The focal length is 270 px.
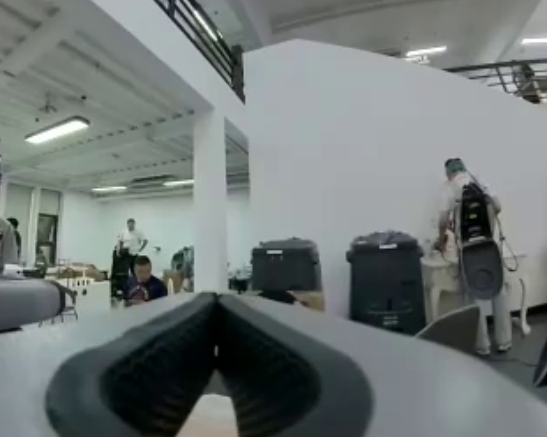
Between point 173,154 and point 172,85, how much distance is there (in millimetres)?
2517

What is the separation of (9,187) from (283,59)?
18.138 ft

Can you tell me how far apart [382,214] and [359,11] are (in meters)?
5.00

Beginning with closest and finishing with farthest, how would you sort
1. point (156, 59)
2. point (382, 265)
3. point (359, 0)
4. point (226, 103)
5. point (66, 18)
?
point (66, 18) → point (156, 59) → point (382, 265) → point (226, 103) → point (359, 0)

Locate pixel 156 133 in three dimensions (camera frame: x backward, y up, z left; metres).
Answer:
(-2.914, 1.038, 1.436)

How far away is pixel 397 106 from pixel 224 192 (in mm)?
2138

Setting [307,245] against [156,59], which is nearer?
[156,59]

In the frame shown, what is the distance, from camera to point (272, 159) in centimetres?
304.0

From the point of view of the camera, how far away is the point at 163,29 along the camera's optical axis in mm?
1462

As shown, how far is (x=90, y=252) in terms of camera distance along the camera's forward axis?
4.88 m

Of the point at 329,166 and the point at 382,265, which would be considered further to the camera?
the point at 329,166

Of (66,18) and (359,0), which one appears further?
(359,0)

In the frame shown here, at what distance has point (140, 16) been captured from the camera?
48.41 inches

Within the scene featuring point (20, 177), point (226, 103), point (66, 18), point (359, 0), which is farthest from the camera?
point (359, 0)

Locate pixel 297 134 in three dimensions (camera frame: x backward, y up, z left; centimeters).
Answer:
(-297.9, 95.4, -29.6)

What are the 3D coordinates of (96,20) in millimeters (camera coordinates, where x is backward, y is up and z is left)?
(-1000, 1107, 974)

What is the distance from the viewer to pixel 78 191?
4.74 metres

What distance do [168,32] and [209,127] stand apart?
0.95 m

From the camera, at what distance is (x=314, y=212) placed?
2.90 meters

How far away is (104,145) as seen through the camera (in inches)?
121.98

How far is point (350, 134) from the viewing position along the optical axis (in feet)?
9.35

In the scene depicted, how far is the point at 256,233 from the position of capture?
304.2 cm

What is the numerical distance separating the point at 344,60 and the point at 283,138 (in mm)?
1245
